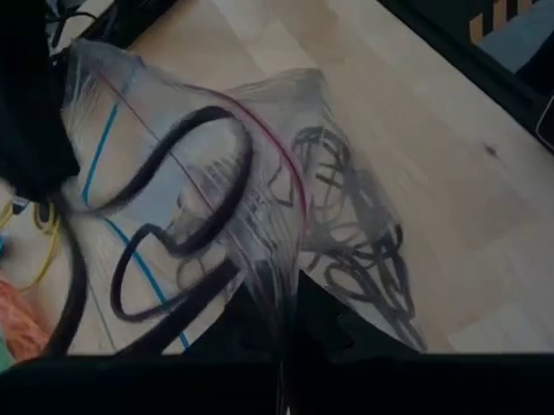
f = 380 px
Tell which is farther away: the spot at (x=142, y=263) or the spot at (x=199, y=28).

the spot at (x=199, y=28)

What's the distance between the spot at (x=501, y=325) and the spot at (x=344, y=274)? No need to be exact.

94 millimetres

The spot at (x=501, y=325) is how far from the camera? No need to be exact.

227 millimetres

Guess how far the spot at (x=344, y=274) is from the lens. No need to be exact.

263 millimetres

